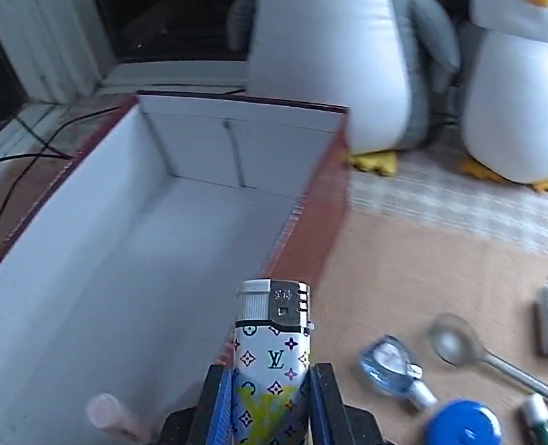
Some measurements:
In the comparison between the lighter at [271, 411] and the spot at pixel [282, 251], the closer to the camera is the lighter at [271, 411].
The range from the camera to the box at [107, 288] is thirty-three centimetres.
The distance separating the spot at pixel [115, 251] and the spot at pixel [396, 27] is roughly thirty-one centimetres.
Of the spot at pixel [115, 251] and the spot at pixel [396, 27], the one nearer the lens is the spot at pixel [396, 27].
